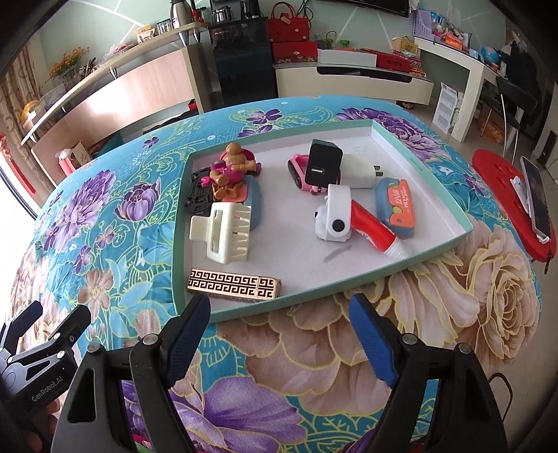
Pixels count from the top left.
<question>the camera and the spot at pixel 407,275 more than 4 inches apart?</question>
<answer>Yes</answer>
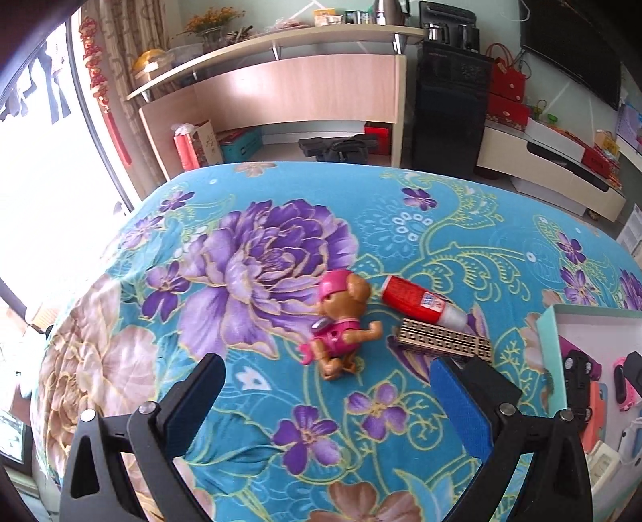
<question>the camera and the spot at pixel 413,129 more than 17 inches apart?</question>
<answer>Yes</answer>
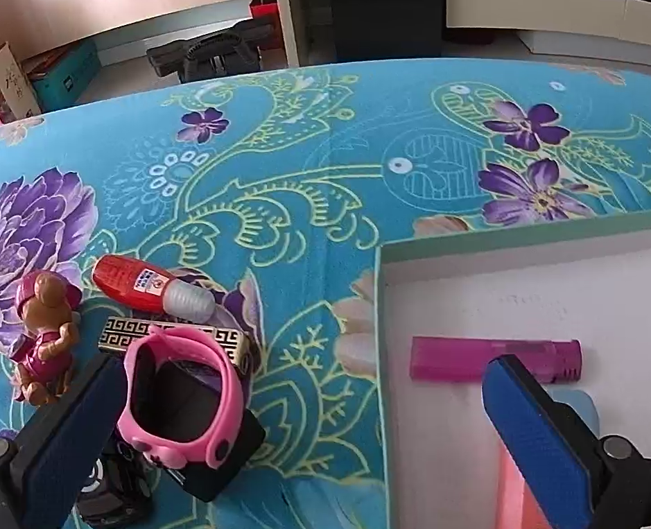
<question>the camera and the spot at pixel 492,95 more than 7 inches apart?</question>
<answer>Yes</answer>
